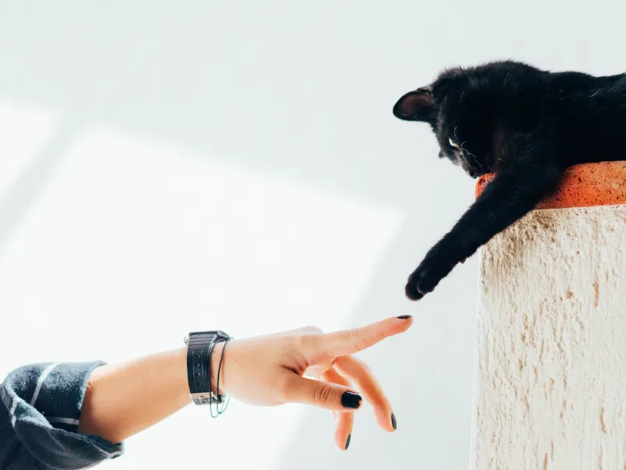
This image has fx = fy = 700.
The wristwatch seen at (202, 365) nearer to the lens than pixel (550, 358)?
no

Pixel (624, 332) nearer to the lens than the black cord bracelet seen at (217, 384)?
yes

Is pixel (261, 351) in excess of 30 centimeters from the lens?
yes

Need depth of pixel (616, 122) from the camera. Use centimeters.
49.6 centimeters, roughly.

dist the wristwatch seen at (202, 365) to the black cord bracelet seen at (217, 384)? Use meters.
Around 0.022 meters.

